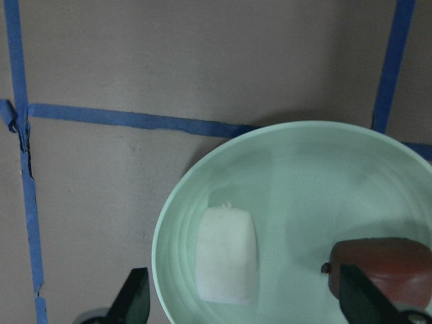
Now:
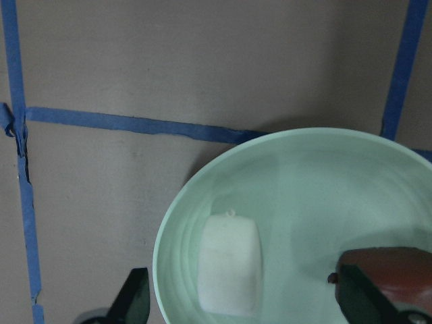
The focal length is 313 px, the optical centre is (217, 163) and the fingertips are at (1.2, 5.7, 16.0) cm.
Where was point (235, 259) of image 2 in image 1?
[230, 249]
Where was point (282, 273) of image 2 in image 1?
[277, 264]
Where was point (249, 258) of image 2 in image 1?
[244, 248]
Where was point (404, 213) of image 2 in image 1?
[395, 205]
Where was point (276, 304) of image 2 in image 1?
[272, 294]
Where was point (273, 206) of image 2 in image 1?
[268, 198]
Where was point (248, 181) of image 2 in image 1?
[243, 174]
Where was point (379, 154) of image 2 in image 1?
[369, 147]
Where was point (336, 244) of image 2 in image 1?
[329, 235]
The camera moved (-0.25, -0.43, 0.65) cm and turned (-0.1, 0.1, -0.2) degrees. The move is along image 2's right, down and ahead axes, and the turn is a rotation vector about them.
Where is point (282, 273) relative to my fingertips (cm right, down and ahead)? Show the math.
Match in image 1: (277, 264)
Lens distortion: small
With the camera's turn undone = (277, 264) rotated by (0.1, -0.1, 0.2) degrees = (276, 264)
Parallax in y = 264 − 273 = -9 px, too small to triangulate
Estimated depth ≈ 21.8 cm
Right of the camera = (x − centre x) × depth ÷ focal length = (282 − 217) × 21.8 ÷ 313 = 4.5 cm
Down from the camera = (y − centre y) × depth ÷ focal length = (273 − 163) × 21.8 ÷ 313 = 7.7 cm
From the fingertips = (right, down, depth) − fingertips = (4.5, 7.7, 21.8) − (1.2, 5.7, 16.0) = (3.3, 2.0, 5.8) cm
Between the fingers? no
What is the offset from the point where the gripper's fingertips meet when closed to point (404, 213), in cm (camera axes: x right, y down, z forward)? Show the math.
Match in image 1: (395, 205)
Lens distortion: small
With the camera's turn undone = (395, 205) rotated by (0.1, -0.1, 0.2) degrees = (394, 205)
Parallax in x = 394 − 404 = -10 px
Pixels from centre = 394 − 217 = 177 px
Depth = (focal length × move right − pixels from centre × move ahead) ÷ parallax = (313 × (-0.25) − 177 × 0.65) ÷ (-10) = (-78.25 − 115.05) ÷ (-10) = -193.3 ÷ (-10) = 19.3 cm
Right of the camera = (x − centre x) × depth ÷ focal length = (404 − 217) × 19.3 ÷ 313 = 11.5 cm
Down from the camera = (y − centre y) × depth ÷ focal length = (213 − 163) × 19.3 ÷ 313 = 3.1 cm
From the fingertips = (right, down, depth) − fingertips = (11.5, 3.1, 19.3) − (1.2, 5.7, 16.0) = (10.3, -2.6, 3.3) cm
Between the fingers? no
